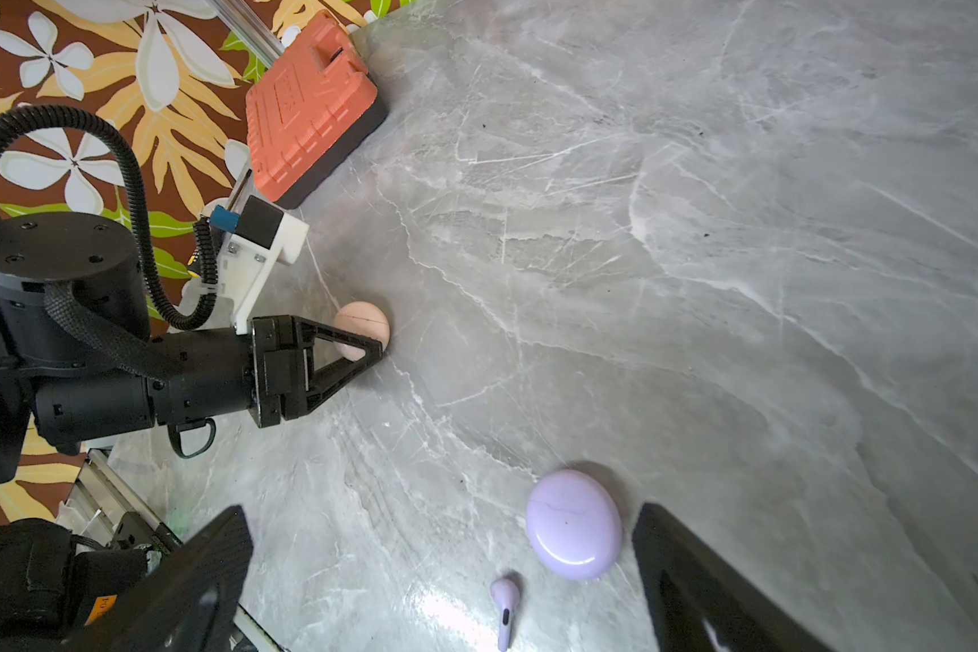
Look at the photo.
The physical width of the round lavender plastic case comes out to 48 mm.
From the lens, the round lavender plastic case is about 198 mm away.
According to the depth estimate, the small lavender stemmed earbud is 209 mm from the camera.
